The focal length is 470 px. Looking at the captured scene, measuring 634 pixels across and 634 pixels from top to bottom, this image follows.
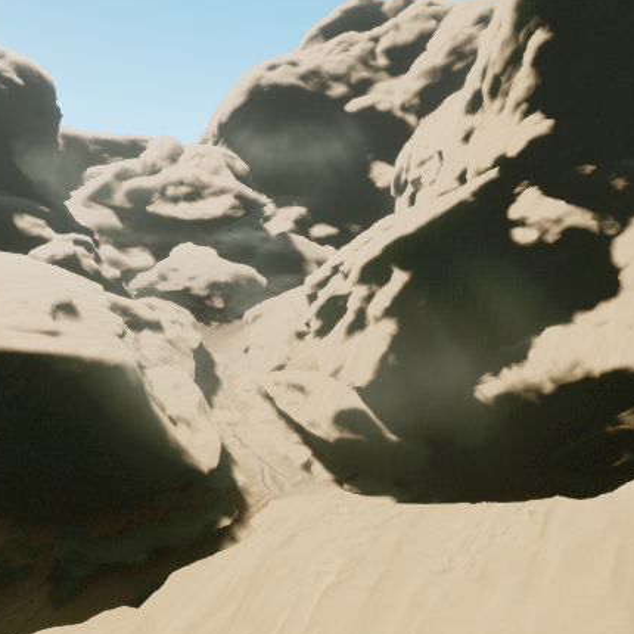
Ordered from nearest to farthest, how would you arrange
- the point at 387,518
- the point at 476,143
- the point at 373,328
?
the point at 387,518
the point at 373,328
the point at 476,143

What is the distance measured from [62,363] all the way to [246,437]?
1677cm

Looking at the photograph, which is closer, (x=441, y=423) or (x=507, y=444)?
(x=507, y=444)

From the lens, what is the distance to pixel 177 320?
155 ft

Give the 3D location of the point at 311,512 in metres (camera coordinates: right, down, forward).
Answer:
(-0.20, 5.79, 13.60)

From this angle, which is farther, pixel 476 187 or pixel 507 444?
pixel 476 187

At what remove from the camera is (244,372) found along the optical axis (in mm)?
46630

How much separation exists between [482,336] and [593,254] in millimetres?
7796

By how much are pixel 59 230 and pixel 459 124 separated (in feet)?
150

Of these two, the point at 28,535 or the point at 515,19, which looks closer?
the point at 28,535

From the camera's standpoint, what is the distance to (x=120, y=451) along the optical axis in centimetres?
2346

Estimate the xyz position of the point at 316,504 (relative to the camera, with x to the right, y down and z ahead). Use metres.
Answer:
(-0.07, 5.70, 13.92)

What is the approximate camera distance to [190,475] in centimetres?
2675

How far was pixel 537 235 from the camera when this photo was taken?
31.6m

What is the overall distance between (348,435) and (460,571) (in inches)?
898

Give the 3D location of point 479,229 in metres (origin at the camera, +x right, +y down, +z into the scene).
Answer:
(10.89, -5.82, 34.26)

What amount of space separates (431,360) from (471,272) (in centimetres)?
666

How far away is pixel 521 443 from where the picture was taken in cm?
2951

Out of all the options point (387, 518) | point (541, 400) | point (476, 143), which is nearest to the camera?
point (387, 518)

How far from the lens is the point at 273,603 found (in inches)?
385

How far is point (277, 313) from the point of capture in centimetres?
4934

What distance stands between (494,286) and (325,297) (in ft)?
45.5

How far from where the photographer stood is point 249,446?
3533 centimetres
